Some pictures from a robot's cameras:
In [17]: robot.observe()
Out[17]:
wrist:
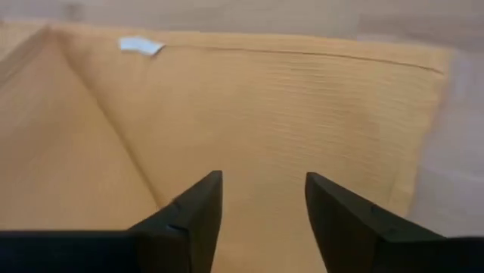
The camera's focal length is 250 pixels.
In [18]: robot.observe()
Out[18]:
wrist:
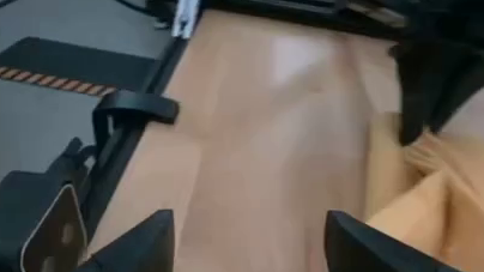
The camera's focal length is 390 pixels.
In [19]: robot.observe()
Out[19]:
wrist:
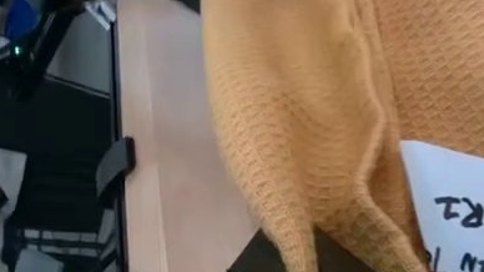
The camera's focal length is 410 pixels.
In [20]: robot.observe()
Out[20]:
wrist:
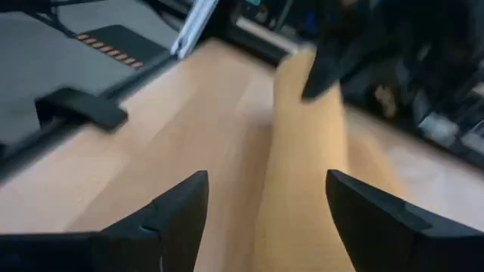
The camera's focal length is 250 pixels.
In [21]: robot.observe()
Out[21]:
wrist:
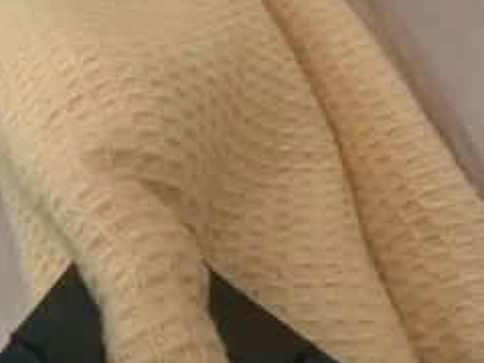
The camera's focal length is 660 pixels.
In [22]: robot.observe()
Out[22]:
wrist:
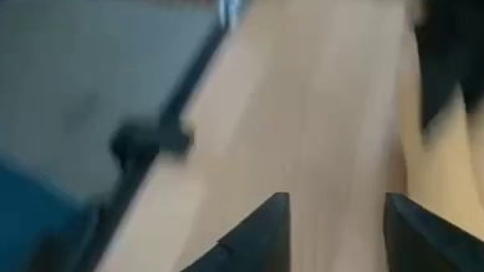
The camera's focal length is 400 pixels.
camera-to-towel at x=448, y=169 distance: 22.3cm.
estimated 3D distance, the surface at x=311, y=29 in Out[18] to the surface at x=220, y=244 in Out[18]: 37.3cm.
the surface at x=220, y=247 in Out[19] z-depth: 16.2cm.
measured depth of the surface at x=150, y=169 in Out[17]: 23.5cm.
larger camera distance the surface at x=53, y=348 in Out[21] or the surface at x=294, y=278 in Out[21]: The surface at x=294, y=278 in Out[21].
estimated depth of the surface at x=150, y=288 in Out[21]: 8.1cm.
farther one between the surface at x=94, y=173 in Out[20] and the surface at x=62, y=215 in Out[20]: The surface at x=94, y=173 in Out[20].
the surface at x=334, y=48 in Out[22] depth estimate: 34.3cm.
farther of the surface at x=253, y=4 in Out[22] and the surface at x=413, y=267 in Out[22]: The surface at x=253, y=4 in Out[22].
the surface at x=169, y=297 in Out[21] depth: 8.1cm.
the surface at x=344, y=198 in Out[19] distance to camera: 10.9cm.
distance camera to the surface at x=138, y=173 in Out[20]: 17.0cm.
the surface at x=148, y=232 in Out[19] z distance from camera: 20.7cm.
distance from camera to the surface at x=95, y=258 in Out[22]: 25.3cm.
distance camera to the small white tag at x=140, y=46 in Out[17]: 24.6cm.
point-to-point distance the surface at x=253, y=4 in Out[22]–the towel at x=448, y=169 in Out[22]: 25.0cm.
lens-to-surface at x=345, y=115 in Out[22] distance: 29.7cm.
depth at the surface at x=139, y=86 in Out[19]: 24.9cm.
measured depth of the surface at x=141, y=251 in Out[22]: 25.2cm.
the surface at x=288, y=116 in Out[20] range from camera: 19.0cm.
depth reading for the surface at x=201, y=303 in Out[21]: 8.6cm.
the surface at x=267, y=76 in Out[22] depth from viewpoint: 33.1cm.
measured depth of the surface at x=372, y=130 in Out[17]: 16.5cm.
